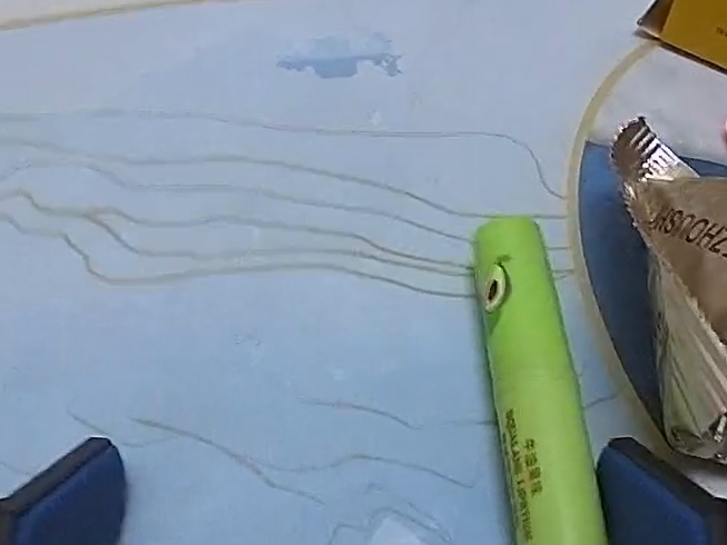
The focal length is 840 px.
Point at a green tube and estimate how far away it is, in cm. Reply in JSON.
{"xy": [558, 521], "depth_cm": 14.1}
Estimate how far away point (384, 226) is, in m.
0.206
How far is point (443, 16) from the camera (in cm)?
26.5
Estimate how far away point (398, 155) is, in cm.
22.3
